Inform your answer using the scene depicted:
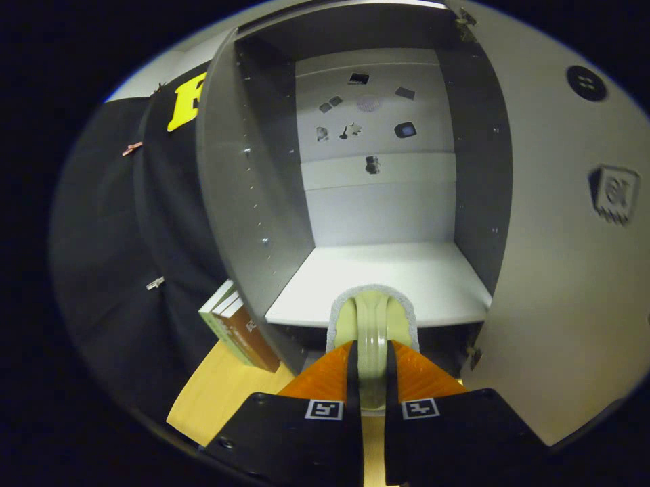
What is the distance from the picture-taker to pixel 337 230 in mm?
551

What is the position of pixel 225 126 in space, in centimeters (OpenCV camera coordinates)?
(-16.1, -19.7, 26.3)

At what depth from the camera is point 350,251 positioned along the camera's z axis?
0.520 m

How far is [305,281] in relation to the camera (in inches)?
16.70

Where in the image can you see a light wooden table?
(216, 392)

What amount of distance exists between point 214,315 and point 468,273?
529mm

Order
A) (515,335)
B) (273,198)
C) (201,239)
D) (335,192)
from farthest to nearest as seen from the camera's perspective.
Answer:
(201,239)
(335,192)
(273,198)
(515,335)

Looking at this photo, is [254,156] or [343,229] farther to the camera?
[343,229]

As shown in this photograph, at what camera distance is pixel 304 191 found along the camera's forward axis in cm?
52.6

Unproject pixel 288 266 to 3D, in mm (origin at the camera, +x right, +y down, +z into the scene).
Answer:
(-74, 51, 443)

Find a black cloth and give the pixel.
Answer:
(118, 270)

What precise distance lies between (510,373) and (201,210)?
0.948m

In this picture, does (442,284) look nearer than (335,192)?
Yes

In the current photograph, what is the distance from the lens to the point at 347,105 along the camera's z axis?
410mm

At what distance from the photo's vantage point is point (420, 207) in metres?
0.465

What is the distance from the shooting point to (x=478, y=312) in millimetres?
233

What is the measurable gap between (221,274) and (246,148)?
25.61 inches

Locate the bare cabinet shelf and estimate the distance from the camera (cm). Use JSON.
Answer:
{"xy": [401, 270], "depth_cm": 39.0}

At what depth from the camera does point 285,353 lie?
373mm

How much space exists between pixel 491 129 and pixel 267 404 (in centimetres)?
38.1
